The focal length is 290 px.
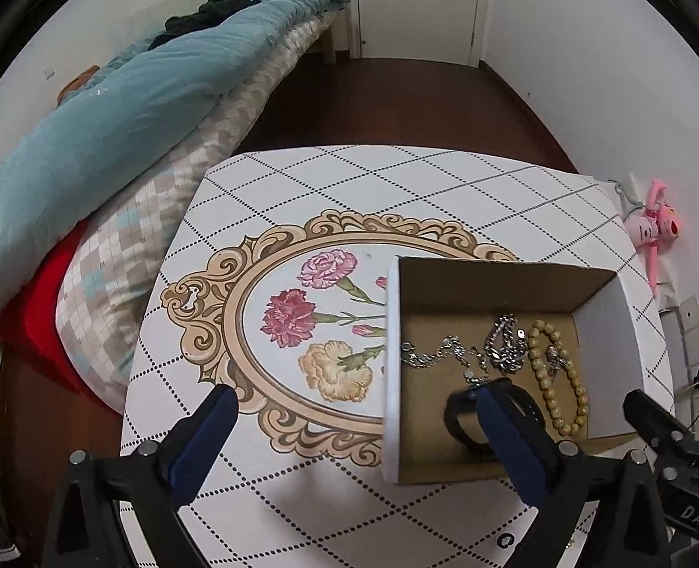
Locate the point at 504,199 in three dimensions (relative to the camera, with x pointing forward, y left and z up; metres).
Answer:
(0.280, -0.169, 0.096)

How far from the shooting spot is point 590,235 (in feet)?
0.831

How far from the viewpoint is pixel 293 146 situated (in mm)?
1085

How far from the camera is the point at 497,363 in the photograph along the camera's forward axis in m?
0.193

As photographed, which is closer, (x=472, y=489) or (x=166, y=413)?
(x=472, y=489)

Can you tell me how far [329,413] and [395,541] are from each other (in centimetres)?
10.8

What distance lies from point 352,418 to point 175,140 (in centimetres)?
43.3

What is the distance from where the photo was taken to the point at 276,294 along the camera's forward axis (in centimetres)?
23.8

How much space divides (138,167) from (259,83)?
37.6 cm

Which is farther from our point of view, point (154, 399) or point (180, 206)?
point (180, 206)

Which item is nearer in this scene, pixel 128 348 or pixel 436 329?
pixel 436 329

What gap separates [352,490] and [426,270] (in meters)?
0.154

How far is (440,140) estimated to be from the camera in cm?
106.9

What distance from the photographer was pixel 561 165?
96.3 centimetres

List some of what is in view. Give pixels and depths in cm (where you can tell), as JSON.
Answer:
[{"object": "cardboard box", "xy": [604, 321], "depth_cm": 16.2}, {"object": "tangled silver chain", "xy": [467, 352]}, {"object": "black band", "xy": [453, 423]}, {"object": "table", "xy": [354, 178], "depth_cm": 30.2}]

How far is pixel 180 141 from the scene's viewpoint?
1.154 feet

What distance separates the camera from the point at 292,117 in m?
1.215

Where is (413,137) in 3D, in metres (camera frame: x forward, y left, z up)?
(1.078, -0.261, 0.607)
